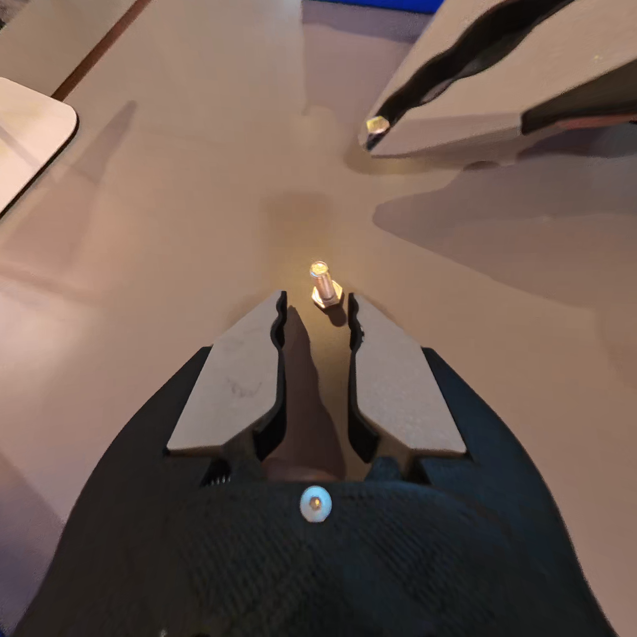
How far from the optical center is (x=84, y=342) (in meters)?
0.179

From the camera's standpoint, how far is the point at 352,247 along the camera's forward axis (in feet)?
0.555

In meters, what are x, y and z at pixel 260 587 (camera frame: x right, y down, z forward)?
(-0.009, 0.041, 0.040)

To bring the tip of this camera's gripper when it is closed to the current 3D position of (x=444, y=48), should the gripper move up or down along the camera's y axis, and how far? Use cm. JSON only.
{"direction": "up", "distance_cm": 9.0}

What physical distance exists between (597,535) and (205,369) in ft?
0.575

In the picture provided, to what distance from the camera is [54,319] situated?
7.37 inches

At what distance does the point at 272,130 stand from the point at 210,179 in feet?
0.201

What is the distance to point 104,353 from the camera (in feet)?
0.571

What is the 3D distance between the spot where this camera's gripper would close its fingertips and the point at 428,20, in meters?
0.249

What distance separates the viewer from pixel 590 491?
119 mm

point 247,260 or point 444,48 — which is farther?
point 247,260

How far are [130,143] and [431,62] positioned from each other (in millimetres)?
240

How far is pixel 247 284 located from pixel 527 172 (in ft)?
0.616

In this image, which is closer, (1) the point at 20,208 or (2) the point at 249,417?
(2) the point at 249,417

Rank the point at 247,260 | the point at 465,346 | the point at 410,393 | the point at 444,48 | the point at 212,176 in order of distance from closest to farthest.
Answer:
the point at 410,393
the point at 444,48
the point at 465,346
the point at 247,260
the point at 212,176

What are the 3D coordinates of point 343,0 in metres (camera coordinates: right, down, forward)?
(0.022, -0.277, 0.233)

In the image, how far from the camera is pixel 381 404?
7.3 cm

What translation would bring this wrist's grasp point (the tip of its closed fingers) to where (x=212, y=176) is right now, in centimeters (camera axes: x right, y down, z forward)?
(-8.0, -9.2, 5.0)

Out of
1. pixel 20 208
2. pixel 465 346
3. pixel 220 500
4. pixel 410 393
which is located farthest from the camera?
pixel 20 208

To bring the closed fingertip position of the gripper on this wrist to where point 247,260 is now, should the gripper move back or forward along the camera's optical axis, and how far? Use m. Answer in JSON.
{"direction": "forward", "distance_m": 0.025}

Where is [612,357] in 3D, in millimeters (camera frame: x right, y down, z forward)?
(145, 19, 132)

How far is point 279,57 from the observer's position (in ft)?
0.749

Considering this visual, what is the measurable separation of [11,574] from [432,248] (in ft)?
0.974

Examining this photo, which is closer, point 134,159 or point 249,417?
point 249,417

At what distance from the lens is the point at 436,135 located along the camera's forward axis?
0.113 metres

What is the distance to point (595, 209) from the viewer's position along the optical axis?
15.3cm

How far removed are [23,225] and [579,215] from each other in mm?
396
